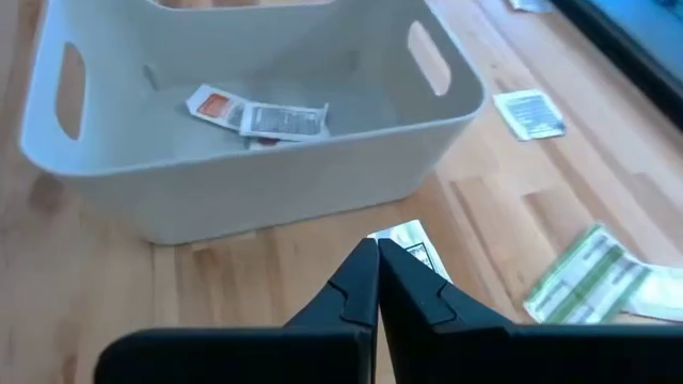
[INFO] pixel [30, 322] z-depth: 0.162 m
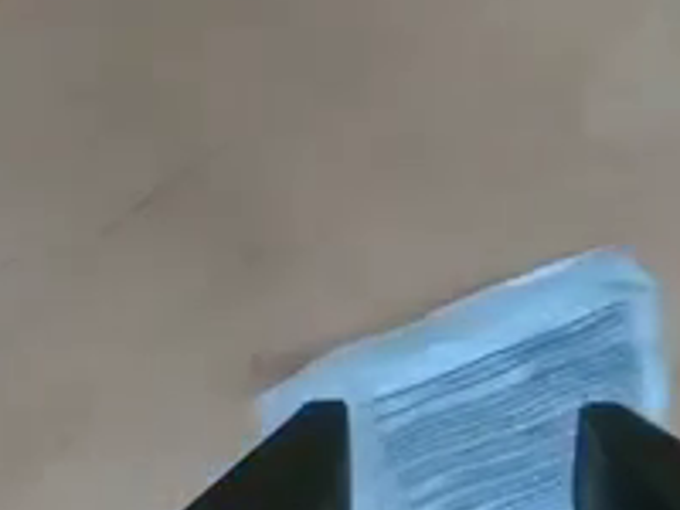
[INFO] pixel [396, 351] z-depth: 0.131 m
